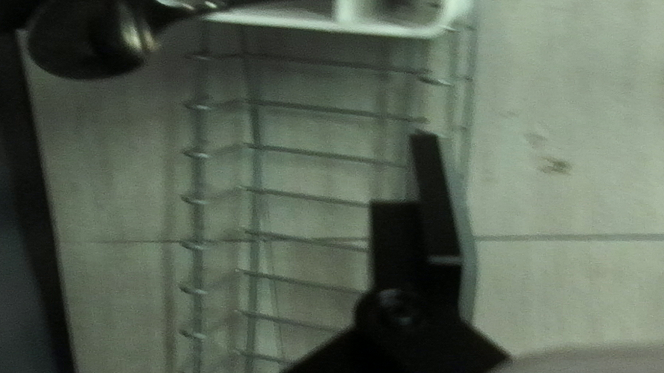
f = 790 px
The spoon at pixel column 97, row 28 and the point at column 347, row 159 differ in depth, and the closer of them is the spoon at pixel column 97, row 28.
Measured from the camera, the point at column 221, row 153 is 49 centimeters away.
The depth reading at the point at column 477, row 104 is 45 centimeters.
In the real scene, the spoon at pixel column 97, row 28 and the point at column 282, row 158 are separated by 16 centimeters, point to point.
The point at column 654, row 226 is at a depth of 43 centimeters.
